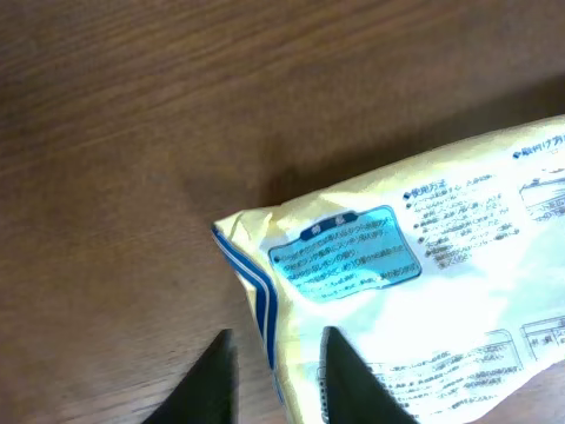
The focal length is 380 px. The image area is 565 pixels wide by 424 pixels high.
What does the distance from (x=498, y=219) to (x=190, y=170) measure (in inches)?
5.61

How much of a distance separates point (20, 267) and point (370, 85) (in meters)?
0.215

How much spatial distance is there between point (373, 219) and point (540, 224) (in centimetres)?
6.6

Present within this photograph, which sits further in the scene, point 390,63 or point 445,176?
point 390,63

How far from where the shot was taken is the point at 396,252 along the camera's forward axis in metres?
0.157

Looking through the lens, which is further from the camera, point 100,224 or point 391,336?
point 100,224

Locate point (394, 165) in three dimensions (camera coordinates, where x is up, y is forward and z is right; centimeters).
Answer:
(1.9, 15.9, 4.7)

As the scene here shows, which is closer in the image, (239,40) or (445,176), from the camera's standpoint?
(445,176)

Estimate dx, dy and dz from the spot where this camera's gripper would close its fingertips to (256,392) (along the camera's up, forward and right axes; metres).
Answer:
(-0.068, 0.118, -0.014)

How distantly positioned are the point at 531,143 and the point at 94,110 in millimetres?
201

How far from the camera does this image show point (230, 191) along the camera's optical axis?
195 mm

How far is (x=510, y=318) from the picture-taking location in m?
0.158

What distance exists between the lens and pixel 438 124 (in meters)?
0.177

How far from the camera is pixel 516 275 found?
0.155 m

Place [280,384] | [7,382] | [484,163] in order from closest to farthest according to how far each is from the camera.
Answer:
[484,163], [280,384], [7,382]

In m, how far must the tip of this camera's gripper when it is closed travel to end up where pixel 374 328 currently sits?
0.080

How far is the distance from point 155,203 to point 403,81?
0.447 feet

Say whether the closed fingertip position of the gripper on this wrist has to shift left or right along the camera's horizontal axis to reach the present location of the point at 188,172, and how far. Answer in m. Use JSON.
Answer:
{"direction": "left", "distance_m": 0.047}

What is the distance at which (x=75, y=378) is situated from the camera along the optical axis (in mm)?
226

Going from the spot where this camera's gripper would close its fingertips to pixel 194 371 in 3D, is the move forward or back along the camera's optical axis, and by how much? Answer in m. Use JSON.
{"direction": "back", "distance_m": 0.022}

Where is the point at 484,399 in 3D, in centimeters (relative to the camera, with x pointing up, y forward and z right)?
(-8.1, 16.4, 8.8)

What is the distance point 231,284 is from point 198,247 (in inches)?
1.03

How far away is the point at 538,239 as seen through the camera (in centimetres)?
15.2

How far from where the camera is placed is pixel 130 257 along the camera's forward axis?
0.208 metres

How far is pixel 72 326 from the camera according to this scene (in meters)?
0.220

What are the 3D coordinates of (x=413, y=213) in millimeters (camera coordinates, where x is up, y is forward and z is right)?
(-1, 155, 53)

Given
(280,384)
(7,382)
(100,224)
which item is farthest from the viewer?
(7,382)
